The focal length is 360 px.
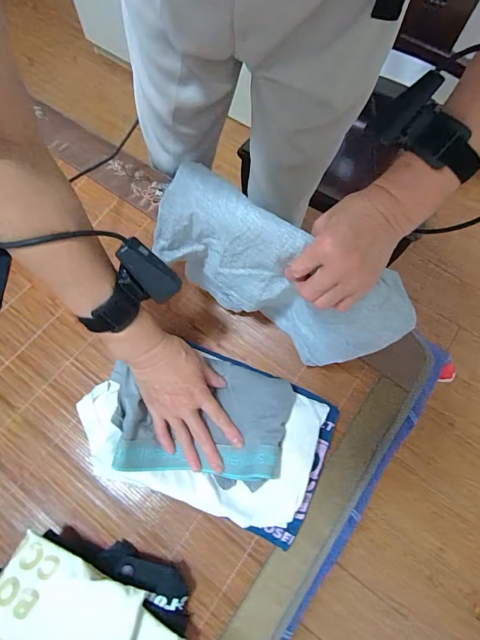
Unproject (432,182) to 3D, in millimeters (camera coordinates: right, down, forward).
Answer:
(171, -122, 322)

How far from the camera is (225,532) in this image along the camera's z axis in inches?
18.03

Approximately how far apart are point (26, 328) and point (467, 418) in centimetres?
112.3

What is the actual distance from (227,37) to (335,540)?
2.034ft

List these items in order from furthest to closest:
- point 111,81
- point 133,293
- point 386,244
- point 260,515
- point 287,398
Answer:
1. point 111,81
2. point 287,398
3. point 260,515
4. point 133,293
5. point 386,244

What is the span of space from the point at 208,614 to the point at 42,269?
424 millimetres

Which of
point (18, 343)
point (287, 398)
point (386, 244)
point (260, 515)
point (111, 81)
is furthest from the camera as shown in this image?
point (111, 81)

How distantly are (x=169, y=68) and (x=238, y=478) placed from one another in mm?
561

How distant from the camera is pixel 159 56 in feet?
1.64

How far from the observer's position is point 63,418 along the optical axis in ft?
1.65

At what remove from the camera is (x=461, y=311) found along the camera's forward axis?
114.9 cm

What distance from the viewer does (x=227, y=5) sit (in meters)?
0.38

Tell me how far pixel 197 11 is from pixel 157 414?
1.545 feet

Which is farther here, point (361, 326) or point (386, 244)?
point (361, 326)

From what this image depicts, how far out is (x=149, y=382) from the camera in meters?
0.42

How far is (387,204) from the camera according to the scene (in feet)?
1.08

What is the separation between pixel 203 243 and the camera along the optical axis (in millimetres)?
399

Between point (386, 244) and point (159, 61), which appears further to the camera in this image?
point (159, 61)

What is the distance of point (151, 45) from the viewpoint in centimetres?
48.7

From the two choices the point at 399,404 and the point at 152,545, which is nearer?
the point at 152,545

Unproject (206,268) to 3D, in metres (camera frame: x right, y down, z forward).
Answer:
(-0.041, -0.063, 0.445)

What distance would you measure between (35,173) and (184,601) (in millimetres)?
462

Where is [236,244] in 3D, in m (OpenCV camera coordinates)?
(-0.004, -0.076, 0.368)
